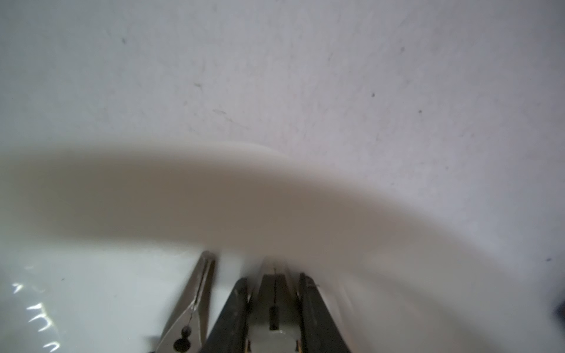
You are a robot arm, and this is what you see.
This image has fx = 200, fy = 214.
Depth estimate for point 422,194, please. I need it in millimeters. 87
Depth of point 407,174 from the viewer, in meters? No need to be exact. 0.08
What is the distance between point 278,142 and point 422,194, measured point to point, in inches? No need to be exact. 3
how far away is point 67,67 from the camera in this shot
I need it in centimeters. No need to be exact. 6
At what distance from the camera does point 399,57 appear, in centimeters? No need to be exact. 7
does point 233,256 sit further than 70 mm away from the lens Yes
